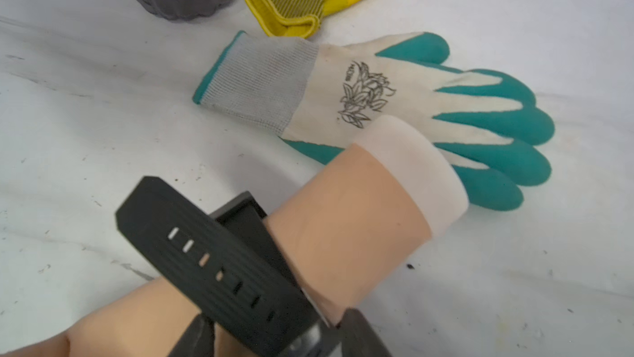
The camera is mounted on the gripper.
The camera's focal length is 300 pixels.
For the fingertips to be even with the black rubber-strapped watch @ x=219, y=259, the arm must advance 1.1 cm.
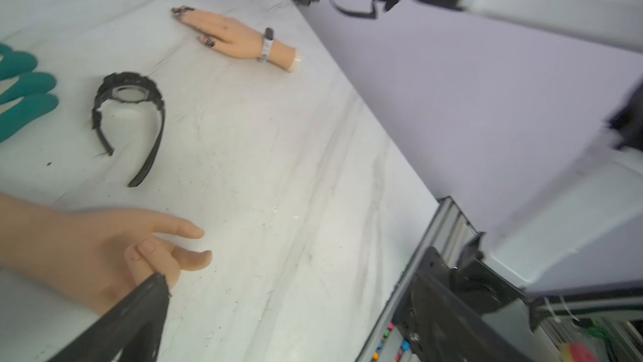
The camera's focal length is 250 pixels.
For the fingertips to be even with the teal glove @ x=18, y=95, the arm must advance 18.6 cm.
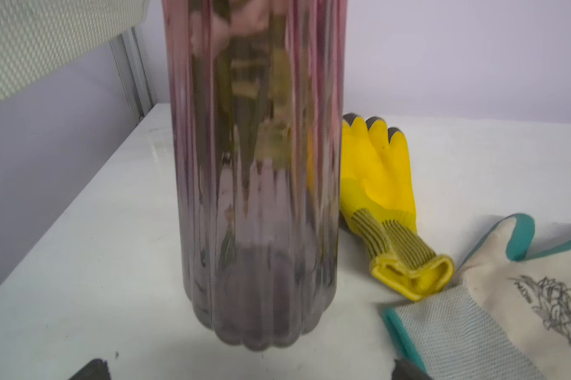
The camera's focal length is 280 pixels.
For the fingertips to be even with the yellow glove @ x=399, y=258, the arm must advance 9.6 cm.
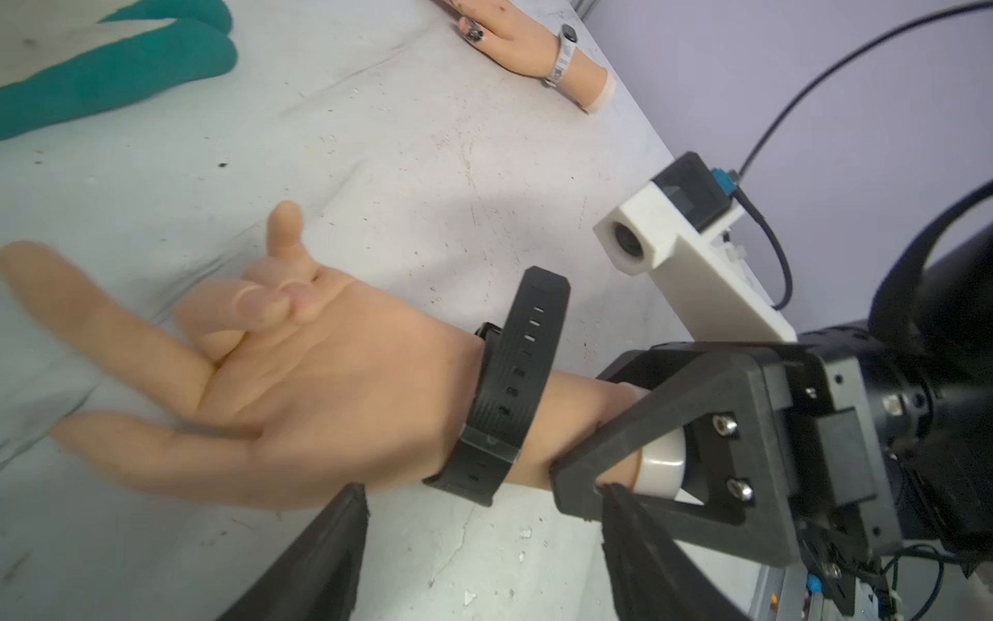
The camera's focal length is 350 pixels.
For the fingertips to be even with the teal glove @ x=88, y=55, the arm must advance 11.5 cm.
